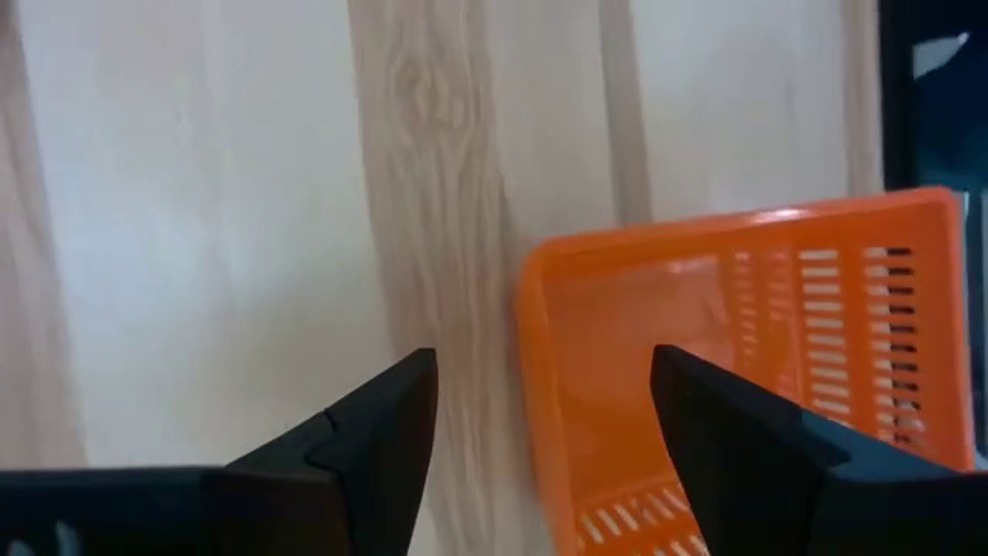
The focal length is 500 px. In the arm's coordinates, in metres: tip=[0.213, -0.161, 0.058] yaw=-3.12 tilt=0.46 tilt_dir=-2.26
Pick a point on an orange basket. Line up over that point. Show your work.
Orange basket: at (760, 288)
Going straight down, the gripper lands at: (458, 332)
Error right in the image ≈ 0.134 m
Error up in the image ≈ 0.016 m
Image right, in the arm's axes = (cos(yaw), sin(yaw)) = (cos(-3.12), sin(-3.12)) = (-1.000, -0.022)
Image up, in the arm's axes = (-sin(yaw), cos(yaw)) = (0.022, -1.000)
Move = error right · image right + error up · image up = 0.134 · (-1.000, -0.022) + 0.016 · (0.022, -1.000) = (-0.134, -0.019) m
Goal = tip + move = (0.213, -0.161) + (-0.134, -0.019) = (0.079, -0.180) m
Length of the move = √((-0.134)² + (-0.019)²) = 0.135 m
Lined up to begin with (within 0.02 m)? 0.135 ≥ 0.02, so no
